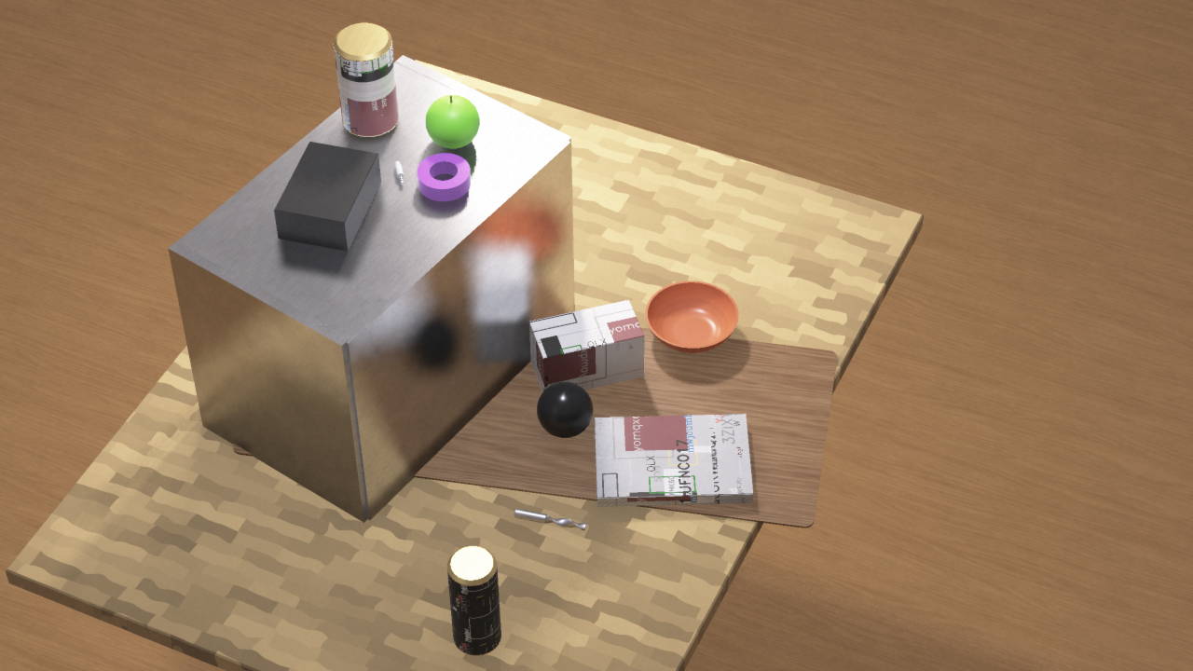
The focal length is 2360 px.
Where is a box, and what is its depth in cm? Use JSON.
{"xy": [588, 347], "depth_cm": 279.9}
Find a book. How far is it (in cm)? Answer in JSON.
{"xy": [673, 460], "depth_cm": 275.1}
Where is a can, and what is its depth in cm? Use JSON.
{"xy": [474, 600], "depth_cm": 250.9}
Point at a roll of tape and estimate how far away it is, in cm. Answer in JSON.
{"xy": [444, 167], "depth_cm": 267.5}
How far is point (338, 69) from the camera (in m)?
2.666
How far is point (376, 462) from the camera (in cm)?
266.8
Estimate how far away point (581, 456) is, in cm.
277.8
